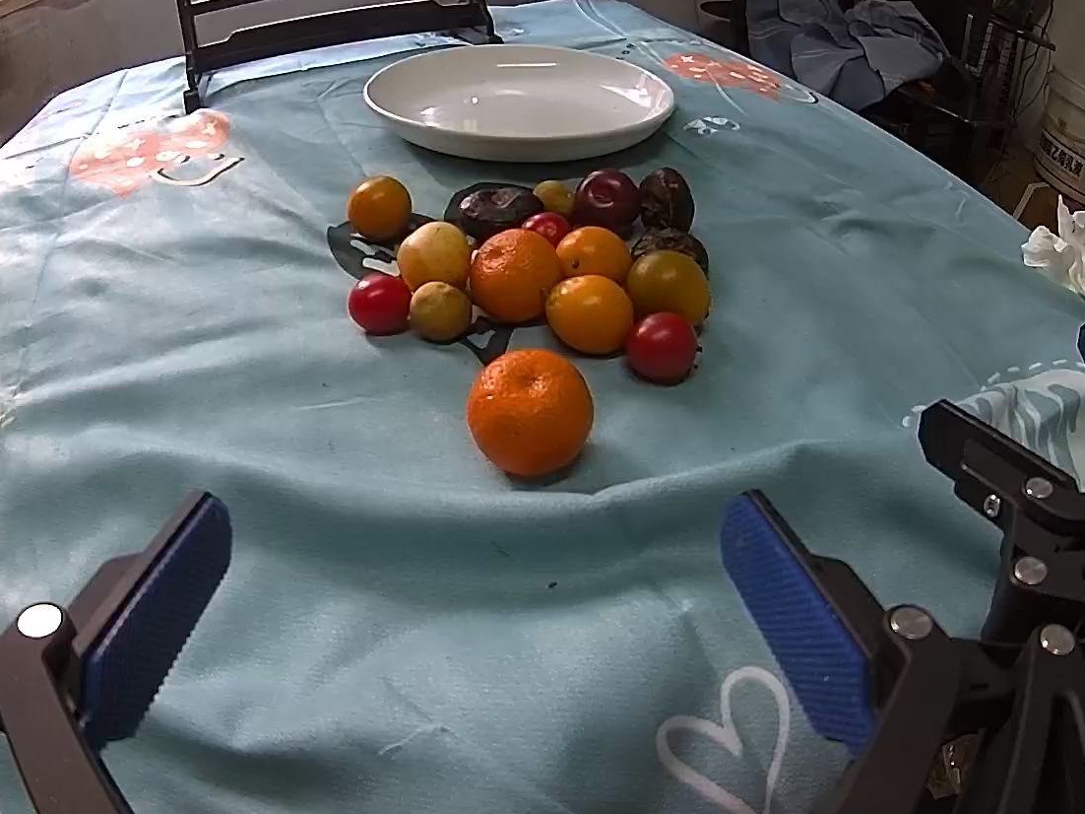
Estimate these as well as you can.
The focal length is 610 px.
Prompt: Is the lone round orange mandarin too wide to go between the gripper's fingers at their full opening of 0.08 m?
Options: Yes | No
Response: No

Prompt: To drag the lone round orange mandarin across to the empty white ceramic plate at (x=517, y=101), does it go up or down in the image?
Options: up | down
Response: up

